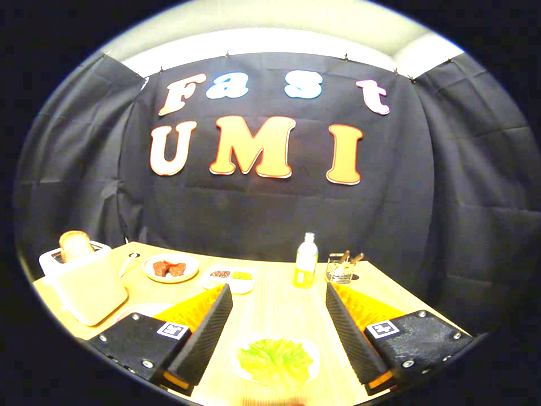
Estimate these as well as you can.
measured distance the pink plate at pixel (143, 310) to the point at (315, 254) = 491 millimetres
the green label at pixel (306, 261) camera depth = 496 millimetres
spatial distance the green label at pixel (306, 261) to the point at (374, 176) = 555 millimetres
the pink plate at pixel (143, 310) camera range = 268 millimetres
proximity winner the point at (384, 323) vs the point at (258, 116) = the point at (384, 323)
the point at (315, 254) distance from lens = 497 millimetres
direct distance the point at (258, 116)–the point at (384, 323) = 892 millimetres
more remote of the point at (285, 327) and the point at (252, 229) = the point at (252, 229)
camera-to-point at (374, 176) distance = 741 millimetres
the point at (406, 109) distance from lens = 675 millimetres
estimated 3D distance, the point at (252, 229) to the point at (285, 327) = 541 millimetres
